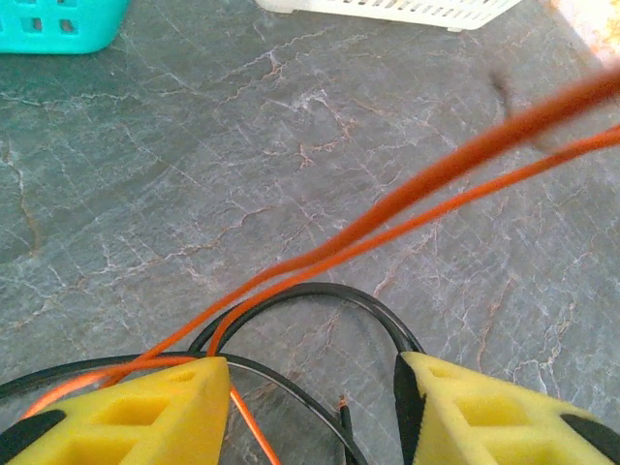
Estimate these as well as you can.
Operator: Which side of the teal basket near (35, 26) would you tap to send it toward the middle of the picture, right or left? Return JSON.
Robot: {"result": "left"}
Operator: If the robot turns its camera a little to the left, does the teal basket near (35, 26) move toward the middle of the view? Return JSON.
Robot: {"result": "yes"}
